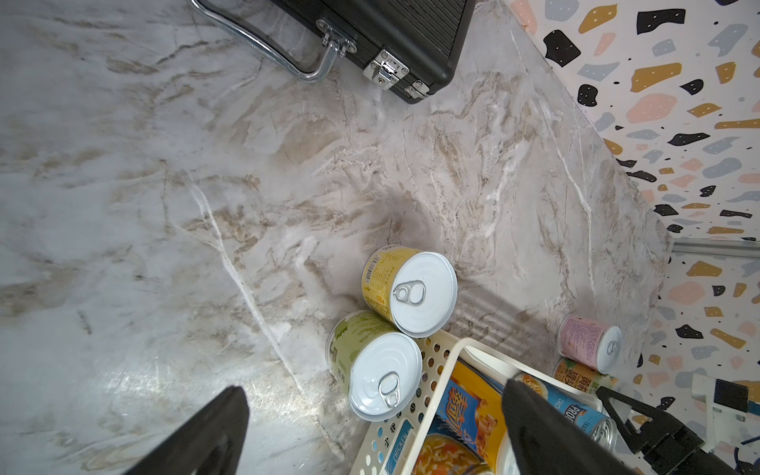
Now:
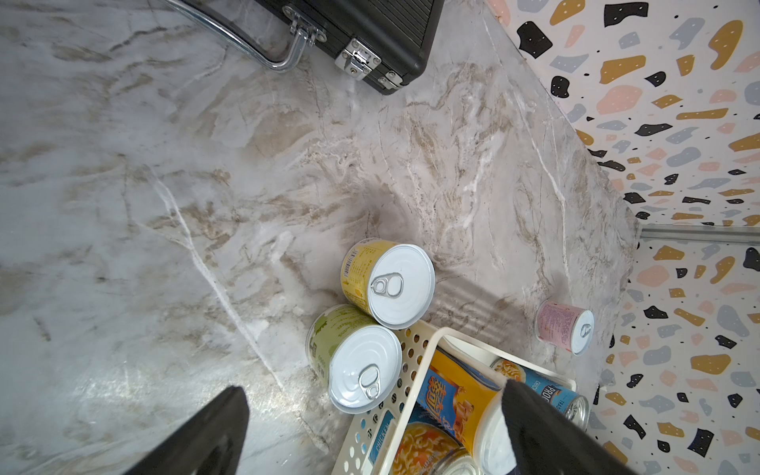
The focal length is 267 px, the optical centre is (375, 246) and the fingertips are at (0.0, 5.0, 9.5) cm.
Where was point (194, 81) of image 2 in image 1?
[231, 91]
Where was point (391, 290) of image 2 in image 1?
[413, 298]
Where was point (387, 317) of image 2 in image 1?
[409, 325]
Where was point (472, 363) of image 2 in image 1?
[495, 377]
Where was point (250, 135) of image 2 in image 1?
[280, 142]
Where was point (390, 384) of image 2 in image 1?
[409, 393]
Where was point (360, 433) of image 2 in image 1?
[377, 441]
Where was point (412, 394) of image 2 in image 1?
[432, 405]
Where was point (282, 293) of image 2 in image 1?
[305, 297]
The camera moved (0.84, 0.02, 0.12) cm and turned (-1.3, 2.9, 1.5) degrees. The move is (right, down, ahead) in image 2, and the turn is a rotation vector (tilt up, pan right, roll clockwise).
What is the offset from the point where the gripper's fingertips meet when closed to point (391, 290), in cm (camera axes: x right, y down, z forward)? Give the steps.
In image 1: (413, 298)
Lens distortion: small
Without the rotation = (413, 298) rotated by (1.3, -2.9, -1.5) degrees = (400, 291)
Disparity in x = 400 - 391 = 9 px, too small to triangulate
Depth by eye ~ 24.0 cm
Right of the camera ~ 1.4 cm
Down from the camera ~ 3.7 cm
From the fingertips = (right, down, depth) - fingertips = (1.4, 3.7, 24.0) - (0.0, 5.0, 9.5) = (1.4, -1.3, 14.5) cm
Would closing now pinch that exact spot? no
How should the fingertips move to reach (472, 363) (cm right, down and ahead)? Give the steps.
In image 1: (495, 377)
Lens distortion: small
Without the rotation = (495, 377) rotated by (1.3, -2.9, -1.5) degrees = (481, 364)
Disparity in x = 481 - 472 = 9 px, too small to triangulate
Depth by eye ~ 24.6 cm
Right of the camera ~ 8.9 cm
Down from the camera ~ 10.1 cm
From the fingertips = (right, down, depth) - fingertips = (8.9, 10.1, 24.6) - (0.0, 5.0, 9.5) = (8.9, 5.1, 15.1) cm
Would closing now pinch that exact spot? no
